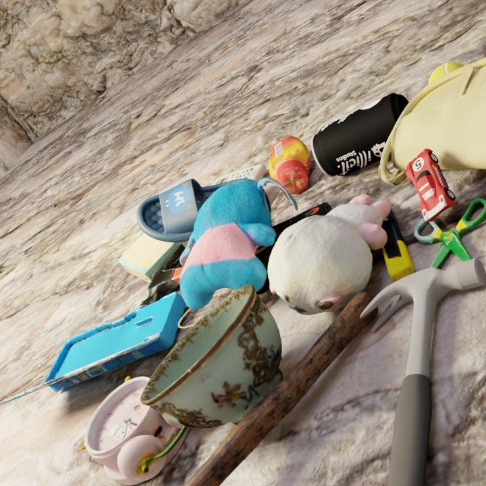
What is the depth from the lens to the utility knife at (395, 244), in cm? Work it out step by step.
Edges: (385, 218), (406, 275)
Physical size parallel to the image plane ≈ 7.4 cm
Size in pixels = √((406 − 385)² + (275 − 218)²) = 61 px
Focal length ≈ 620 px
Distance from the camera = focal length × physical size ÷ size in pixels = 620 × 7.4 ÷ 61 = 75.2 cm
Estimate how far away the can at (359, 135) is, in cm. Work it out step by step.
Edges: (312, 151), (408, 103)
Physical size parallel to the image plane ≈ 15.7 cm
Size in pixels = √((408 − 312)² + (151 − 103)²) = 107 px
Distance from the camera = focal length × physical size ÷ size in pixels = 620 × 15.7 ÷ 107 = 91.0 cm
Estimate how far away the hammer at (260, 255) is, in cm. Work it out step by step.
Edges: (153, 278), (331, 210)
Physical size parallel to the image plane ≈ 28.7 cm
Size in pixels = √((331 − 153)² + (278 − 210)²) = 191 px
Distance from the camera = focal length × physical size ÷ size in pixels = 620 × 28.7 ÷ 191 = 93.2 cm
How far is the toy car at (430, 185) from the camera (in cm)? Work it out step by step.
Edges: (416, 156), (441, 212)
Physical size parallel to the image plane ≈ 7.1 cm
Size in pixels = √((441 − 416)² + (212 − 156)²) = 61 px
Distance from the camera = focal length × physical size ÷ size in pixels = 620 × 7.1 ÷ 61 = 72.2 cm
